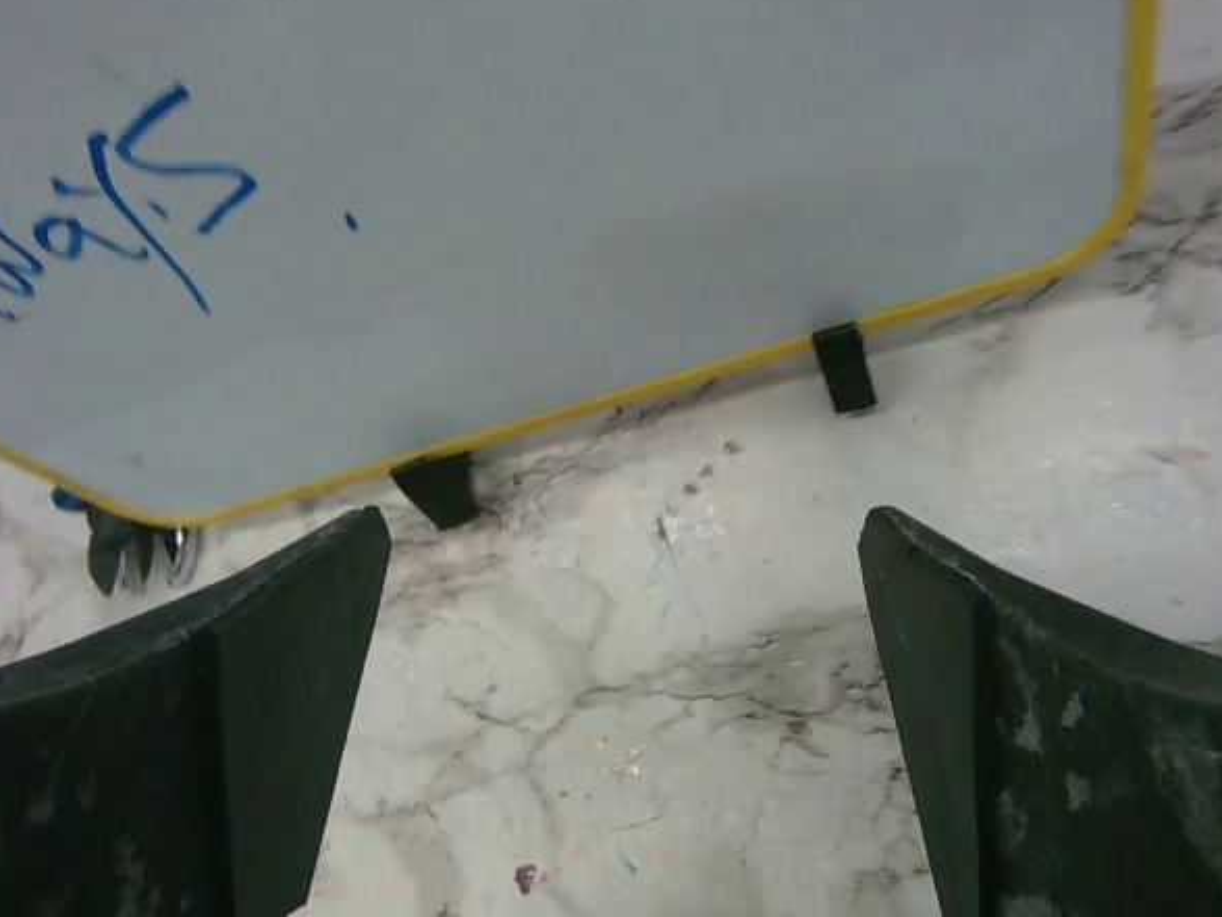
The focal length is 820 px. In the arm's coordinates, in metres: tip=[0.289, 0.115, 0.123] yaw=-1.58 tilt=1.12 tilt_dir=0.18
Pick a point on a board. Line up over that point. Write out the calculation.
Board: pixel (352, 198)
Where the gripper would land: (770, 556)
Error right in the picture ≈ -0.066 m
Error up in the picture ≈ 0.078 m
Picture right, in the arm's axes = (cos(yaw), sin(yaw)) = (cos(-1.58), sin(-1.58)) = (-0.009, -1.000)
Picture up, in the arm's axes = (-sin(yaw), cos(yaw)) = (1.000, -0.009)
Move = error right × picture right + error up × picture up = -0.066 × (-0.009, -1.000) + 0.078 × (1.000, -0.009) = (0.079, 0.065) m
Goal = tip + move = (0.289, 0.115) + (0.079, 0.065) = (0.368, 0.180) m
Length of the move = √(0.079² + 0.065²) = 0.102 m
Already lined up (within 0.02 m)? 0.102 ≥ 0.02, so no
